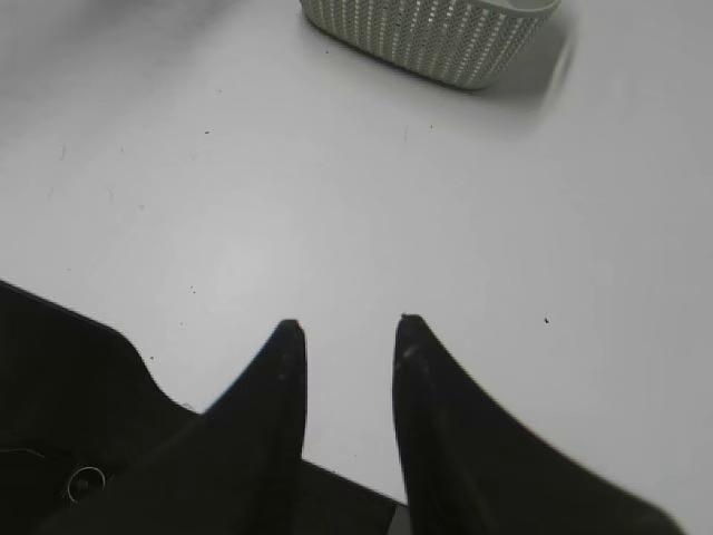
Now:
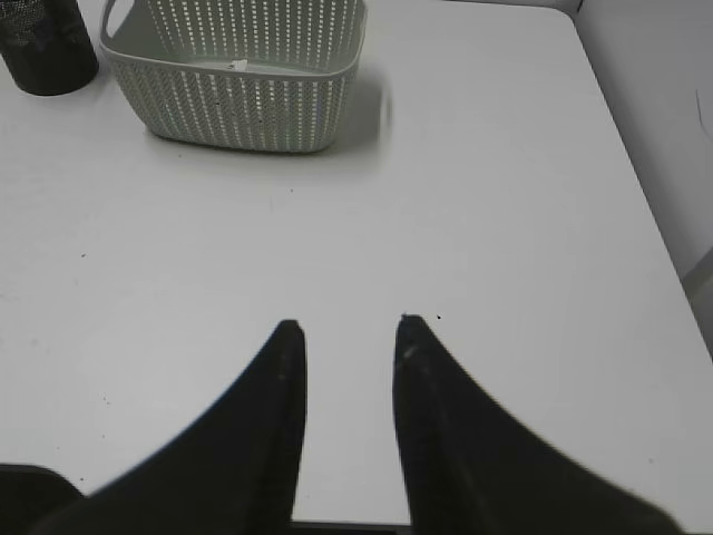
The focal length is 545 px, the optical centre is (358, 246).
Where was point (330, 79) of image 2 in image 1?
[520, 16]
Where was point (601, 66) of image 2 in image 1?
out of view
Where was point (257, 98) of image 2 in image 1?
[431, 15]
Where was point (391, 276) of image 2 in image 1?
[509, 258]
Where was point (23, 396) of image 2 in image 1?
[119, 257]
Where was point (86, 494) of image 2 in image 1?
[151, 373]
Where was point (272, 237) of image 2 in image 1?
[396, 174]
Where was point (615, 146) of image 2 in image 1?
out of view
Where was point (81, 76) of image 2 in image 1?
out of view
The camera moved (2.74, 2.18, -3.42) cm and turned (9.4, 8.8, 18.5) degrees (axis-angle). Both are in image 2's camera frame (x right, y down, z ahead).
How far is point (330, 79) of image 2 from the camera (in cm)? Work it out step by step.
In image 1: (520, 16)
Lens distortion: small
With the camera's turn undone = (520, 16) rotated by (-9.4, -8.8, -18.5) degrees = (367, 95)
Disparity in x = 367 − 330 = 37 px
Pixels from centre = 367 − 358 = 9 px
Depth = (focal length × move right − pixels from centre × move ahead) ÷ disparity = (545 × 2.74 − 9 × (-3.42)) ÷ 37 = (1493.3 − (-30.78)) ÷ 37 = 1524.08 ÷ 37 = 41.2 cm
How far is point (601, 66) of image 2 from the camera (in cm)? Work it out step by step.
In image 1: out of view, so can't triangulate
Depth by eye ≈ 62.4 cm
